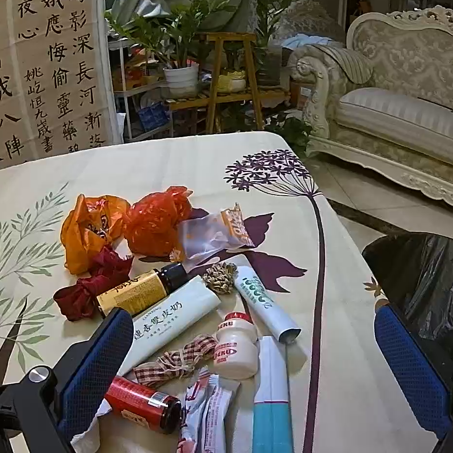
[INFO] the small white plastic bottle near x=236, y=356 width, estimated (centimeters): 2.3
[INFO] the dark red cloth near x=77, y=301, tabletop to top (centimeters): 3.0
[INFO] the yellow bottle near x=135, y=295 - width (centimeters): 2.3
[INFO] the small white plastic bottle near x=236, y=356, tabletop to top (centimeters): 2.4
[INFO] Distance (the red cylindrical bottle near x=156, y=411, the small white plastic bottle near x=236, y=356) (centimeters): 5.5
